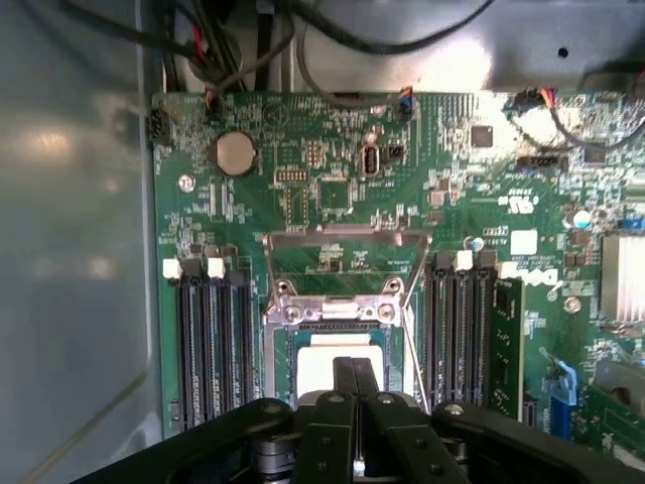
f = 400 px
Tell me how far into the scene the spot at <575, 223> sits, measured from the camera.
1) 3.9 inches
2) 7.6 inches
2
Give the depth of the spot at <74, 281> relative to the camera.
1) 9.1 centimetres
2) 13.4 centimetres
2
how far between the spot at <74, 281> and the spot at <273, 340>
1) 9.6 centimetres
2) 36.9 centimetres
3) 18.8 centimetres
1
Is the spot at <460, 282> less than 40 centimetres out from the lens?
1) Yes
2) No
1
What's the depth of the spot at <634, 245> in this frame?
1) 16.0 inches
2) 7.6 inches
2
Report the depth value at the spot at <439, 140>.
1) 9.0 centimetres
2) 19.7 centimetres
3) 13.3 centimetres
2
